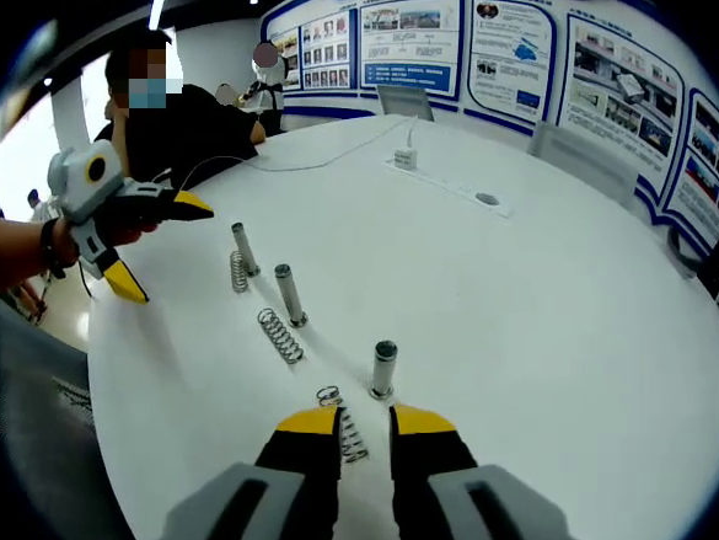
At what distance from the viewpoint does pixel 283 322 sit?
20.8 centimetres

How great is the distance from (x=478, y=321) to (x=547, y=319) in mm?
81

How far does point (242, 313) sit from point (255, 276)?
0.048 metres

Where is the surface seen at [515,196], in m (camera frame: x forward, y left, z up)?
(0.409, -0.290, 0.142)

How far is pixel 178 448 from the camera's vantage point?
119mm

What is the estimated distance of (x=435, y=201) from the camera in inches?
14.48

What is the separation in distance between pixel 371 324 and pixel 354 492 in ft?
0.427

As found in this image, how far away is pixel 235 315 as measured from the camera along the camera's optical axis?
8.38 inches

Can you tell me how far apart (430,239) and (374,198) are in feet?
0.387

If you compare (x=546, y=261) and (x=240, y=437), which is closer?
(x=240, y=437)

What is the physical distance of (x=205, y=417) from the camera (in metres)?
0.141

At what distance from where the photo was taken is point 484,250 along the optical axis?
28.0 centimetres

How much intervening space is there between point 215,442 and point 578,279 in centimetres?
41.0

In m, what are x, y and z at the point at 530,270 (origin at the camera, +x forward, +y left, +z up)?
(0.256, -0.199, 0.002)

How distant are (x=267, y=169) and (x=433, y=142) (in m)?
0.457

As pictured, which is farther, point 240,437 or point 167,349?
point 167,349

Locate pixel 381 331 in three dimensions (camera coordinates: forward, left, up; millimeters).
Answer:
(202, -18, -49)

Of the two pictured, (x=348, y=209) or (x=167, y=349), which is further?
(x=348, y=209)

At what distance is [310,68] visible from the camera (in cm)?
268.2

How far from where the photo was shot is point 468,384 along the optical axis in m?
0.163

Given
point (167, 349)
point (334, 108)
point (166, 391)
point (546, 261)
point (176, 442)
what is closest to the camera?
point (176, 442)

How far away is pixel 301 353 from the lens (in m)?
0.183

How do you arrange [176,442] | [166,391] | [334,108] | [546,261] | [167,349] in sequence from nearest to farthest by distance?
[176,442]
[166,391]
[167,349]
[546,261]
[334,108]
